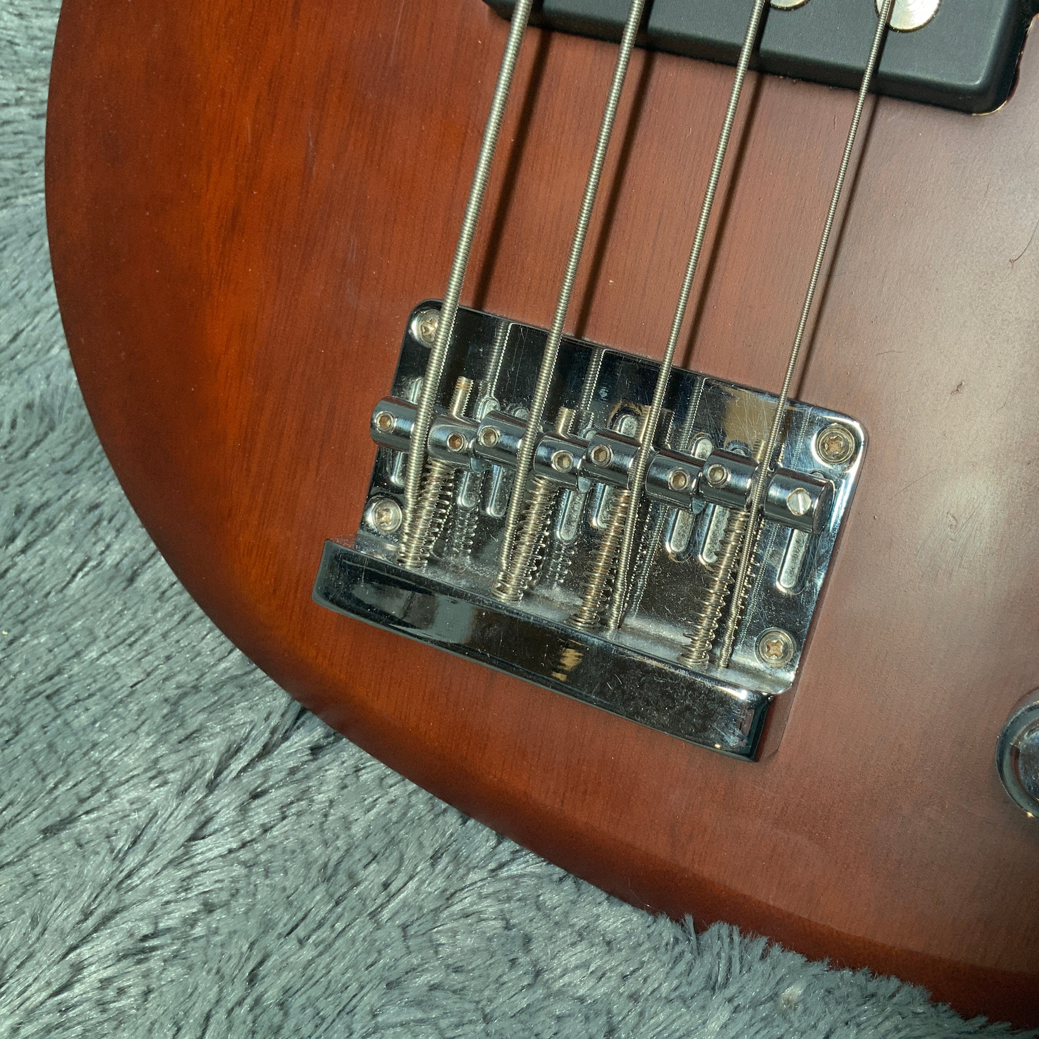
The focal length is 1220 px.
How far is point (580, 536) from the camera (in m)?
0.189
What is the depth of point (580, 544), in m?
0.189
